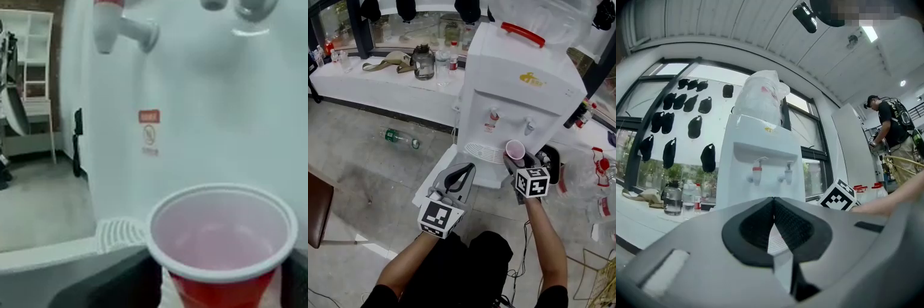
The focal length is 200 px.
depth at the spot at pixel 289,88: 8.4 centimeters.
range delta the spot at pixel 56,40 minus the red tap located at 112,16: 259.6 centimeters.
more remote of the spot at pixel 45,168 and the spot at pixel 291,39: The spot at pixel 45,168.
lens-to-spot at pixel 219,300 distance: 6.7 centimeters.
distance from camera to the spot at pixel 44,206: 140.3 centimeters.
